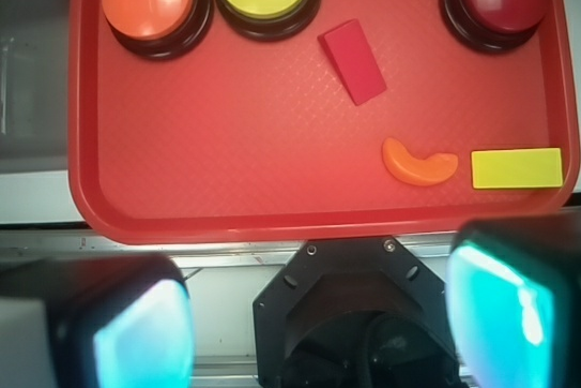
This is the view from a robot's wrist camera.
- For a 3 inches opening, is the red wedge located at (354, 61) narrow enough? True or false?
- true
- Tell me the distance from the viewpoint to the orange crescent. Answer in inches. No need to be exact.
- The orange crescent sits about 11 inches away.
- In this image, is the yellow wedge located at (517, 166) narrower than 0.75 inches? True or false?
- false
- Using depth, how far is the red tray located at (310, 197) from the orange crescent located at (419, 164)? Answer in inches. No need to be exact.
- Roughly 4 inches.
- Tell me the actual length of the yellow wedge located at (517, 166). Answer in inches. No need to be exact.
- Estimated 3 inches.
